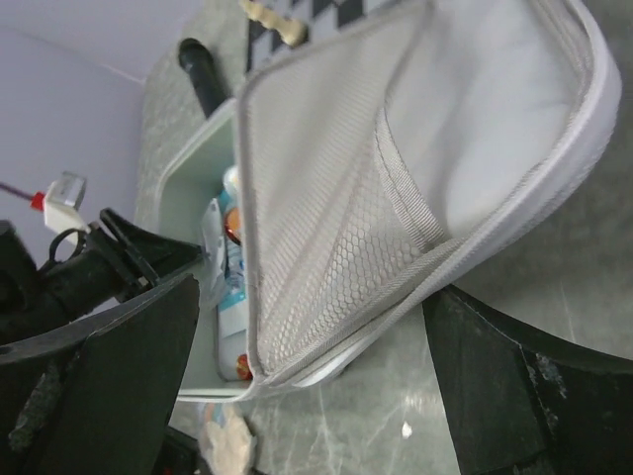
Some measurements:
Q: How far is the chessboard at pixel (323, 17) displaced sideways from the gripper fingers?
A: right by 0.3 cm
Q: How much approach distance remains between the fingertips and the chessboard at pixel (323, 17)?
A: 31.3 cm
